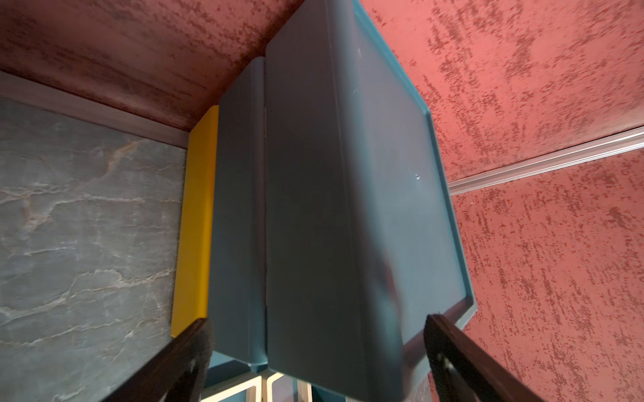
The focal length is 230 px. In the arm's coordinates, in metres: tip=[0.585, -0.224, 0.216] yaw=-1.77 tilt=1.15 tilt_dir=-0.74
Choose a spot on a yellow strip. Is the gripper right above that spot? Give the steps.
Yellow strip: pixel (195, 235)
Going straight down, the gripper lands at: (319, 326)
Error right in the picture ≈ -0.006 m
Error up in the picture ≈ 0.064 m
Picture right, in the arm's axes = (cos(yaw), sin(yaw)) = (cos(-1.77), sin(-1.77)) = (-0.198, -0.980)
Picture up, in the arm's axes = (-sin(yaw), cos(yaw)) = (0.980, -0.198)
Move = error right · picture right + error up · picture up = -0.006 · (-0.198, -0.980) + 0.064 · (0.980, -0.198) = (0.064, -0.007) m
Goal = tip + move = (0.585, -0.224) + (0.064, -0.007) = (0.649, -0.231) m
Length of the move = √(0.064² + (-0.007)²) = 0.064 m
Lined up (within 0.02 m)? 0.064 ≥ 0.02, so no
